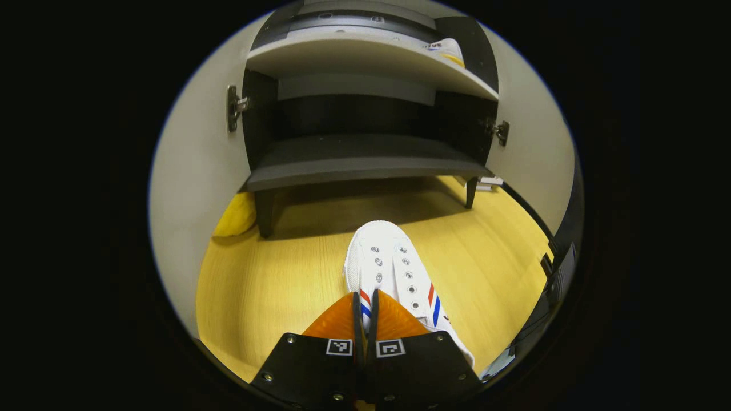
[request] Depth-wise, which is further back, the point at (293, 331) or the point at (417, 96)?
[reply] point at (417, 96)
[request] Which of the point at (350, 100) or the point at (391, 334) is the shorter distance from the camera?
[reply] point at (391, 334)
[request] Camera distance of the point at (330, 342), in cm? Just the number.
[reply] 6.4
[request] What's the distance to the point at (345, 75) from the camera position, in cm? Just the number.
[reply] 32.4
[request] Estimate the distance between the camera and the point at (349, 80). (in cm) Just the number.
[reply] 33.8
